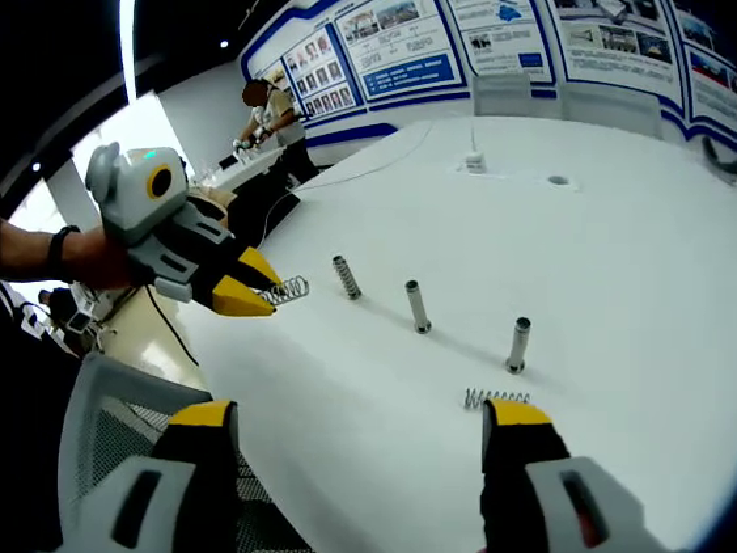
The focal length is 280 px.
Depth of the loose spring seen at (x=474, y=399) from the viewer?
7.5 inches.

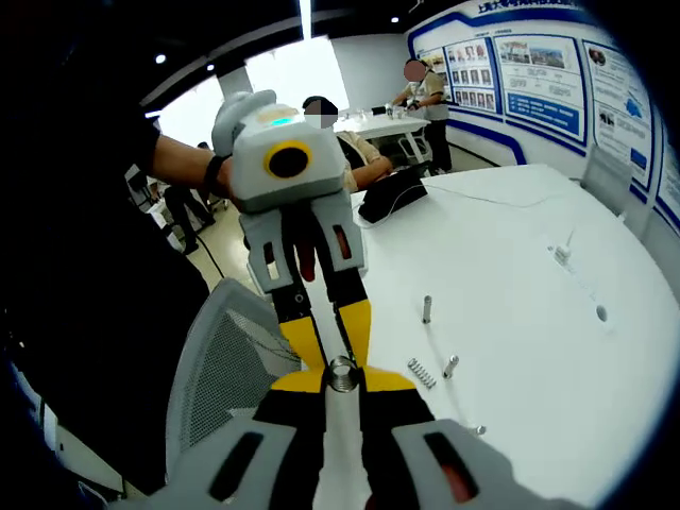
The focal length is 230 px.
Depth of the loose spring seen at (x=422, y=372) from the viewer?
11.1 inches.

